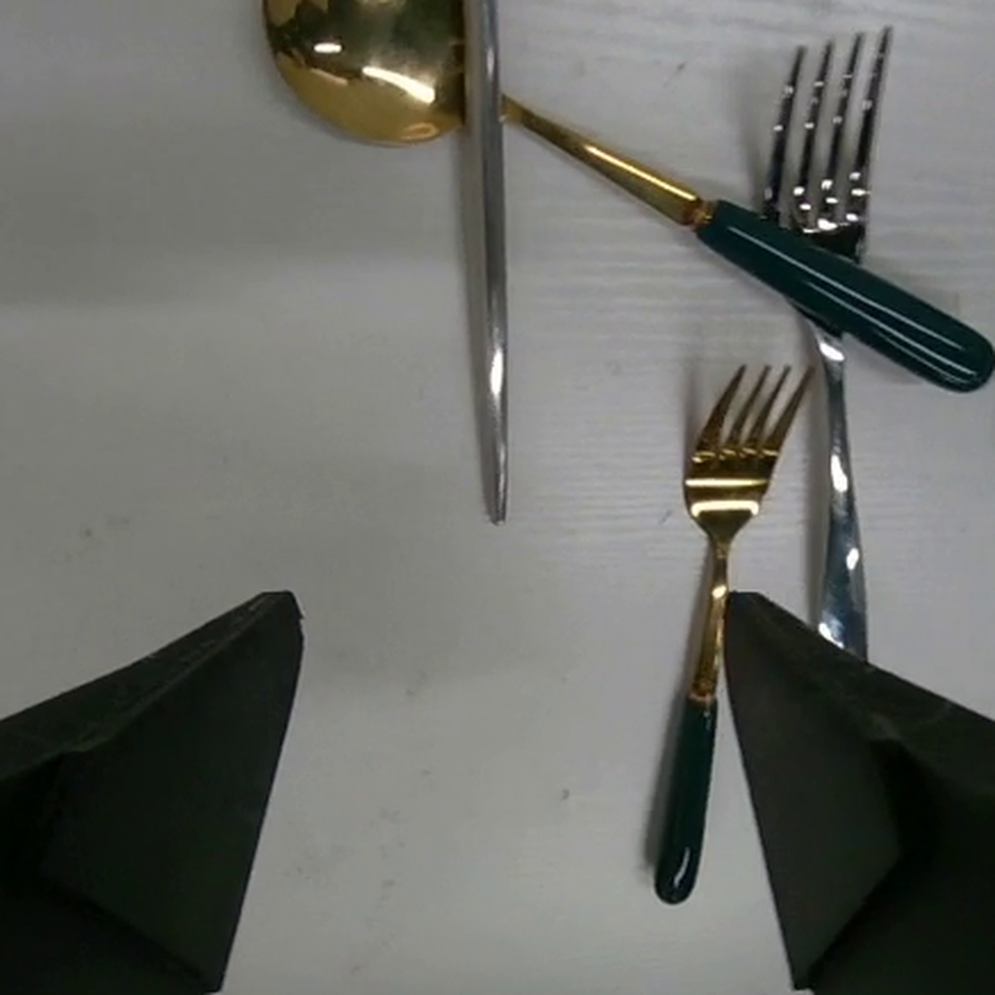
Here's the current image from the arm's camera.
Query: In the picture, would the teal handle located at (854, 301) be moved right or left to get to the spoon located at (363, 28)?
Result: Left
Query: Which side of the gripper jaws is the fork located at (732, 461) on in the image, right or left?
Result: Right
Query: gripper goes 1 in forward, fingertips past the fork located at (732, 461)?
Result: No
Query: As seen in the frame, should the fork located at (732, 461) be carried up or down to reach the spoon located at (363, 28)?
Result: Up
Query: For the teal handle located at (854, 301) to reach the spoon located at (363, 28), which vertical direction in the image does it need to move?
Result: Up
